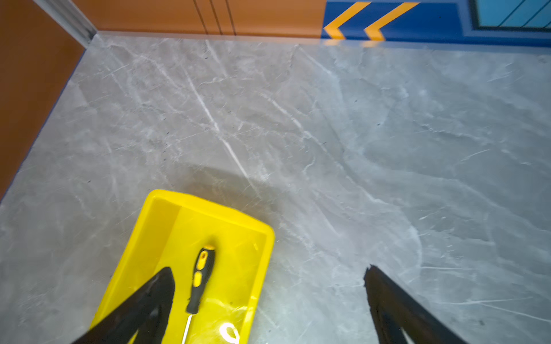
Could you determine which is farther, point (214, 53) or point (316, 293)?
point (214, 53)

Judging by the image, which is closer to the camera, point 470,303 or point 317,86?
point 470,303

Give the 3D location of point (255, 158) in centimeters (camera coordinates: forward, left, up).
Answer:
(34.1, 2.5, 1.2)

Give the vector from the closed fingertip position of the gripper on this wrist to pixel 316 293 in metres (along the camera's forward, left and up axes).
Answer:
(0.175, -0.066, -0.116)

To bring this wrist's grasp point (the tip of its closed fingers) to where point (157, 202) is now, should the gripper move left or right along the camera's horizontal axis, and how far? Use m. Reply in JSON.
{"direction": "left", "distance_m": 0.152}

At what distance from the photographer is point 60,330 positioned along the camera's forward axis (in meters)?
0.29

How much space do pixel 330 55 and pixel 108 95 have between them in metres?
0.48

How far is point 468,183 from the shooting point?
294mm

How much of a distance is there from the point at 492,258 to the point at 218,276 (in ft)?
1.25

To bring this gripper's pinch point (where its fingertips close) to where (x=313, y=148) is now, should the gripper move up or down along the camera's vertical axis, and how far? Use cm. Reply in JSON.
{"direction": "up", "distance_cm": 7.9}

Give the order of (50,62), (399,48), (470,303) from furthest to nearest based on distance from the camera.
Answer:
(50,62) > (399,48) > (470,303)

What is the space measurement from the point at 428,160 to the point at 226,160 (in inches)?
13.12

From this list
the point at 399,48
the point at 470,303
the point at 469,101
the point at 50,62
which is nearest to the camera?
the point at 470,303

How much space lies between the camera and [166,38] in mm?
458

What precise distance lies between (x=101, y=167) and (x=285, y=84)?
1.261ft

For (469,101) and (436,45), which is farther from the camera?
(436,45)

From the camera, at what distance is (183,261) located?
0.30m

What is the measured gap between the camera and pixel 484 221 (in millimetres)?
277

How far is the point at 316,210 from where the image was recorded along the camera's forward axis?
30.4 centimetres

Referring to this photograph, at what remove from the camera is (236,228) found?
30.3 cm

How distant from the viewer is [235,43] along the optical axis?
1.413ft

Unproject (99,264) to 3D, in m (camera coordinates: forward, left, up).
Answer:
(0.312, 0.275, -0.149)

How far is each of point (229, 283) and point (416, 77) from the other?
465 millimetres

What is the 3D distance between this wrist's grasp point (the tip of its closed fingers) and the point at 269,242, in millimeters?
134

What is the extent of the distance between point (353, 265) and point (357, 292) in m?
0.03

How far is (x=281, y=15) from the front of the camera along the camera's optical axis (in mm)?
410

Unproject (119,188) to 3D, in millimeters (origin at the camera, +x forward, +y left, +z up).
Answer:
(350, 272, -38)
